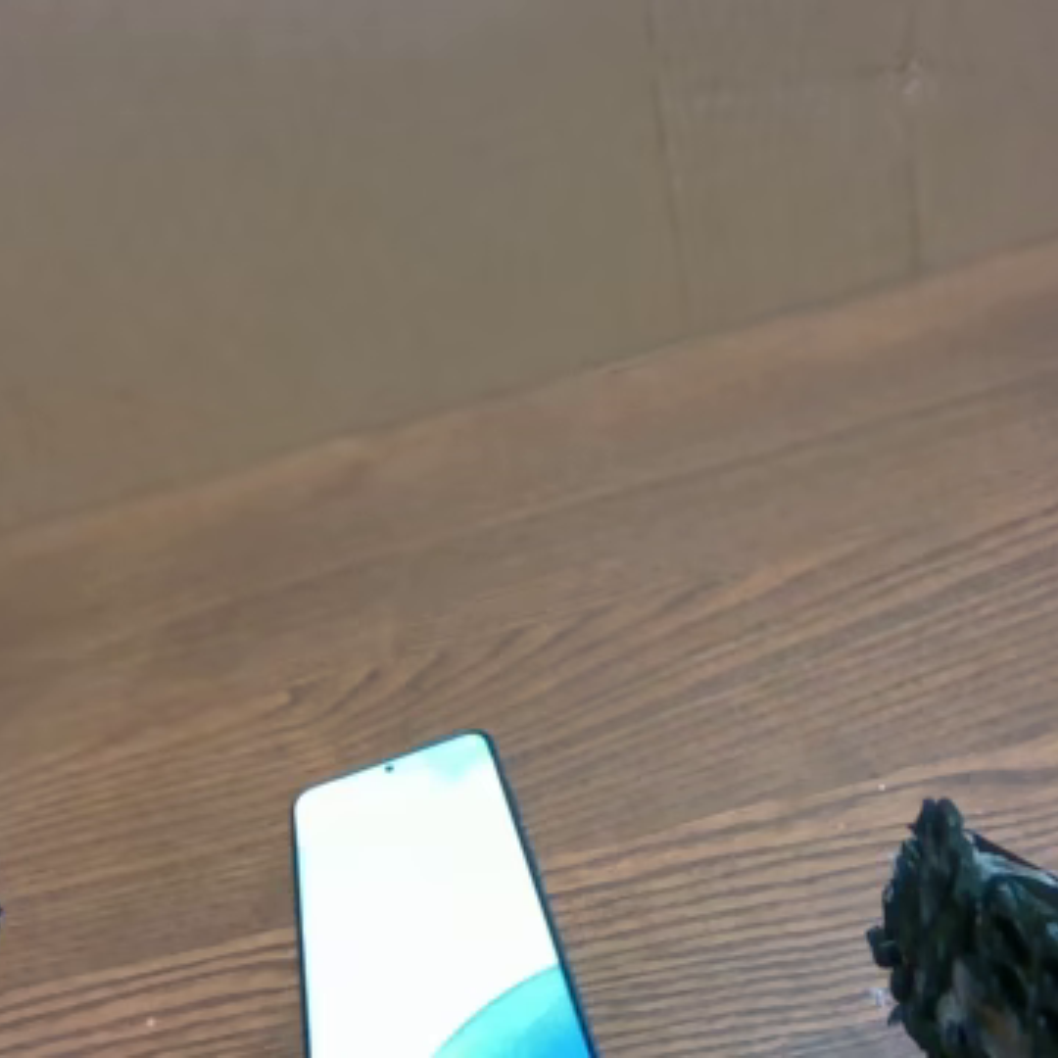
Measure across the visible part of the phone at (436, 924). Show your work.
Real size ≈ 7.4 cm
Edge pixels: (303, 969), (540, 890)
Size in pixels = √((540 - 303)² + (969 - 890)²) = 250 px
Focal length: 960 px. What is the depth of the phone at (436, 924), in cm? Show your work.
Distance = focal length × real size / size in pixels = 960 × 7.4 / 250 = 28.4 cm
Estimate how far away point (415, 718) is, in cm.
37.3
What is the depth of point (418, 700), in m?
0.383
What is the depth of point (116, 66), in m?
0.523
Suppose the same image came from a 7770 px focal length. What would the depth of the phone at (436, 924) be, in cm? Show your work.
Distance = focal length × real size / size in pixels = 7770 × 7.4 / 250 = 230.0 cm
